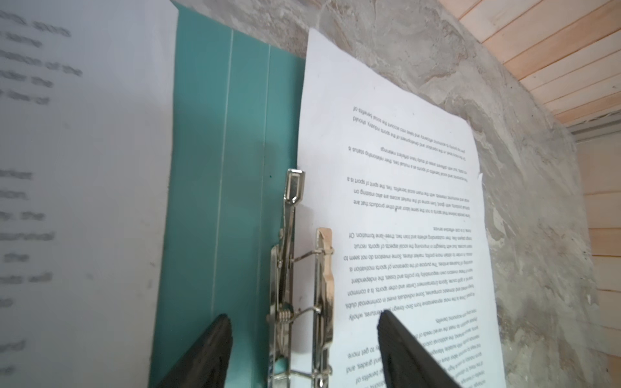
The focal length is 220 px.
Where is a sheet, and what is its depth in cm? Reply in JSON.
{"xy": [389, 159], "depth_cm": 16.5}
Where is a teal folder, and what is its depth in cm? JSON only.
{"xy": [238, 78], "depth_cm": 11.5}
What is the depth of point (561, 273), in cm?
33.2
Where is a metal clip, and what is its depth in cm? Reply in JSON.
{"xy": [281, 317], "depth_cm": 10.3}
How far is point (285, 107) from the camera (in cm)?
12.7
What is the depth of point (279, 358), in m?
0.11
